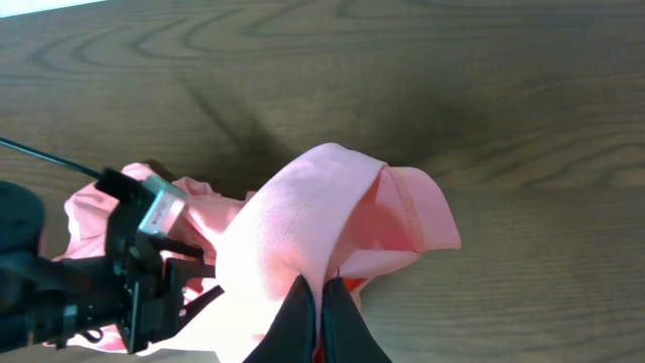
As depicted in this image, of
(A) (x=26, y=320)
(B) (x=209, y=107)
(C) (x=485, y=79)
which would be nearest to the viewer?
(A) (x=26, y=320)

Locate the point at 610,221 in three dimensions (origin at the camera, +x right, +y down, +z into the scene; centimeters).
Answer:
(28.3, 4.0, 31.5)

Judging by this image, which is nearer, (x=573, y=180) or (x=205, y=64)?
(x=573, y=180)

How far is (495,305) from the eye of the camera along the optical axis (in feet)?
1.04

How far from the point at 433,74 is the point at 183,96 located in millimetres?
339

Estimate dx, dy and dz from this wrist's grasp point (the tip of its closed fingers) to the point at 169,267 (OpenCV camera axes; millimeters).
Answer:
(-123, 37, 173)

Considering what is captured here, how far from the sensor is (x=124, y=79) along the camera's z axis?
1.639ft

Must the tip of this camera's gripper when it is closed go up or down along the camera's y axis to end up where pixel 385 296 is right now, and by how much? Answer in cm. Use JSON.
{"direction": "down", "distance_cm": 8.7}

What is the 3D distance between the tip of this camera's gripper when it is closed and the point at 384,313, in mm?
272

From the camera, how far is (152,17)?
521 millimetres

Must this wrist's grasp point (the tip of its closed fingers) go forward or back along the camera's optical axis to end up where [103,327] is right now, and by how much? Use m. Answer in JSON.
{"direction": "forward", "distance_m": 0.156}

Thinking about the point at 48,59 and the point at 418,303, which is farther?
the point at 48,59

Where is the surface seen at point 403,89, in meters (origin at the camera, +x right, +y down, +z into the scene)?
(0.102, -0.110, 0.396)

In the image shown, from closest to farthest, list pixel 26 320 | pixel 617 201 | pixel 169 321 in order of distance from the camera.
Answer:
pixel 26 320 → pixel 169 321 → pixel 617 201

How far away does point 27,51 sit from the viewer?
0.56 m

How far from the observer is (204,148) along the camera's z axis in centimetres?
43.5

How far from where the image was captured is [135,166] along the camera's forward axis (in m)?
0.42

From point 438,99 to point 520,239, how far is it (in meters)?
0.18

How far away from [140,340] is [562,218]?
399 mm

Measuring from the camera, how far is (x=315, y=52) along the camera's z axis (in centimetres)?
43.7

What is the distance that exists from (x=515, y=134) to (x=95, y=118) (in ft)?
1.88

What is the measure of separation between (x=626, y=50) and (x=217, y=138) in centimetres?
48.4

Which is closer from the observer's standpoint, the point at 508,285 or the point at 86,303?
the point at 86,303

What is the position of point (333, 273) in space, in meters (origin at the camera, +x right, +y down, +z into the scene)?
(0.004, 0.027, 0.096)

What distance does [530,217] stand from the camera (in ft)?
1.09

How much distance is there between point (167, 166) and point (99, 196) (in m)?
0.10

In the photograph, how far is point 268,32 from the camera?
46.3cm
